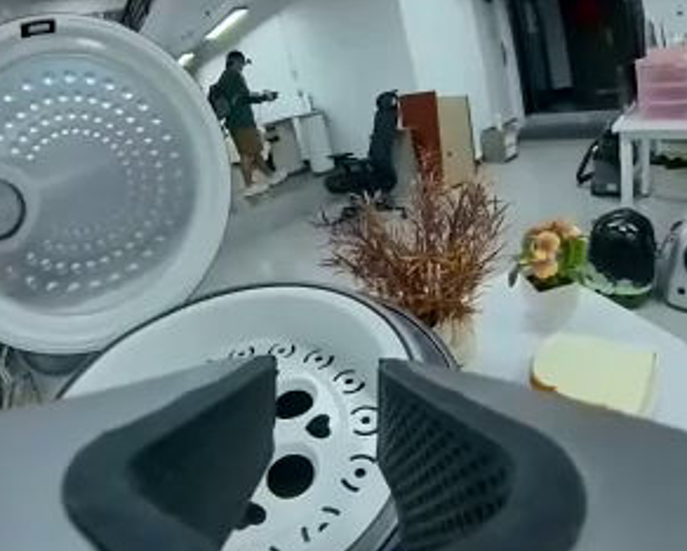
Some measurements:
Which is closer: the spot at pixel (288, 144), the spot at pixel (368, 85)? The spot at pixel (368, 85) is closer.
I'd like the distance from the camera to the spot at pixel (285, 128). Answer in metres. Roughly 4.18 m.
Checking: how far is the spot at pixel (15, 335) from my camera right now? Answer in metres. Looks like 0.21 m.
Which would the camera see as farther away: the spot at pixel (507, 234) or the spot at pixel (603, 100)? The spot at pixel (603, 100) is the farther one.
